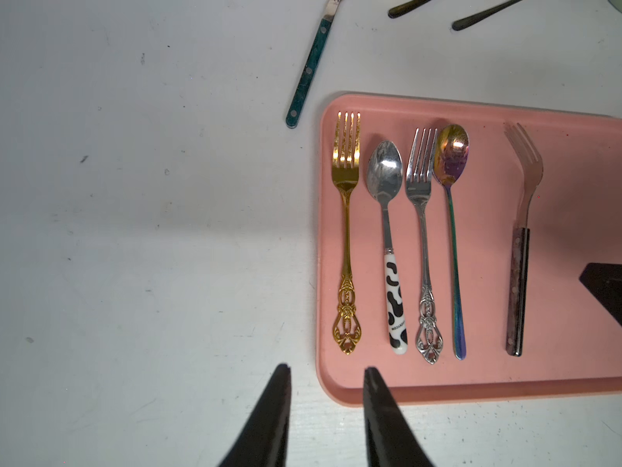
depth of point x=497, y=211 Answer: ~258 mm
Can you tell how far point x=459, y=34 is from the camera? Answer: ~283 mm
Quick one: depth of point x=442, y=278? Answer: ~248 mm
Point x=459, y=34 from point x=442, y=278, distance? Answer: ~260 mm
